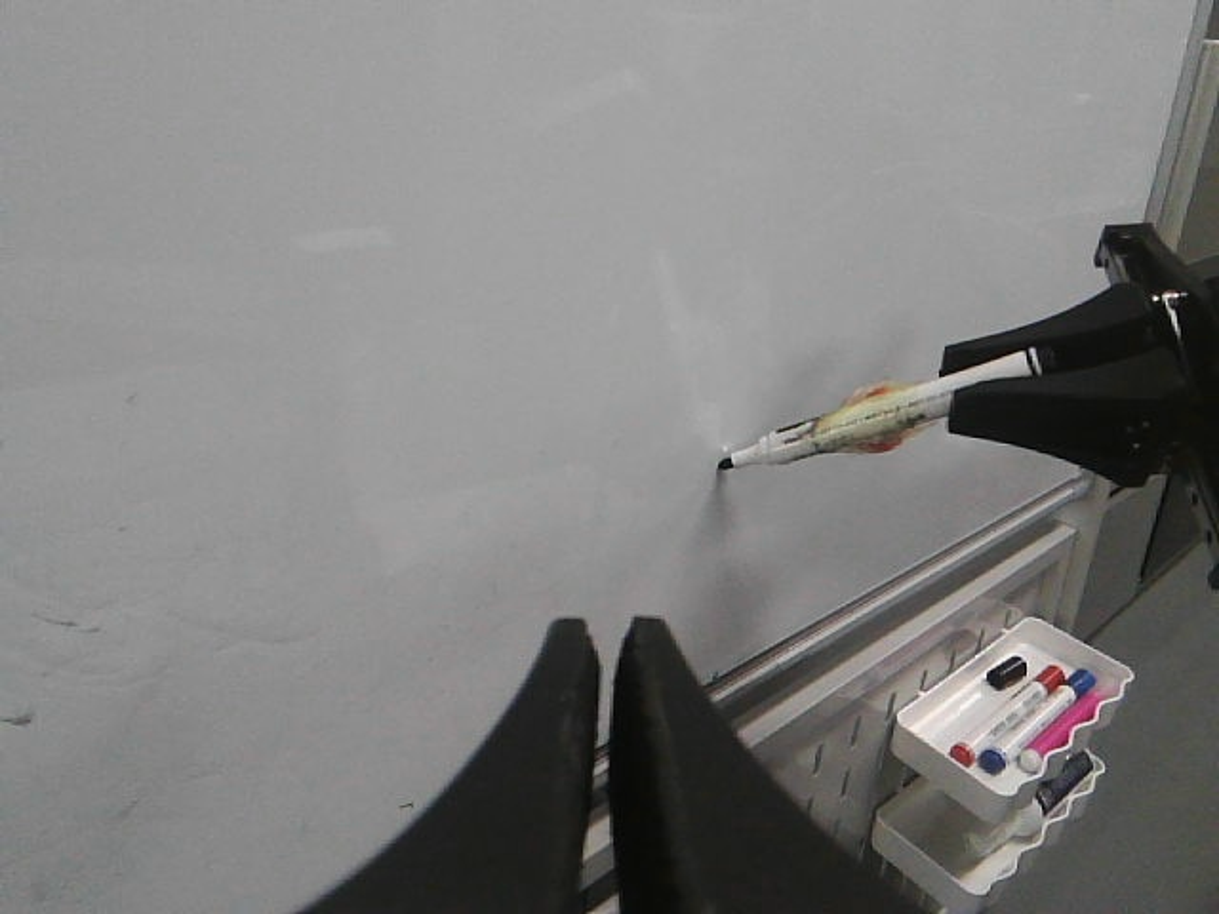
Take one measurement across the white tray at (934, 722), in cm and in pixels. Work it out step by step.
True span: about 9.1 cm
Edges: (966, 664), (1060, 761)
Span in the image = sqrt((1060 - 966)^2 + (761 - 664)^2) = 135 px
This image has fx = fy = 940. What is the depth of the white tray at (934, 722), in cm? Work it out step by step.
Depth = focal length * true span / span in the image = 940 * 9.1 / 135 = 63.4 cm
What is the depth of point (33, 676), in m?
0.239
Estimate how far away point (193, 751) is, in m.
0.276
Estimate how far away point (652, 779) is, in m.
0.079
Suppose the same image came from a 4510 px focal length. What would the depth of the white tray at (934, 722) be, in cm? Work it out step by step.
Depth = focal length * true span / span in the image = 4510 * 9.1 / 135 = 304.0 cm
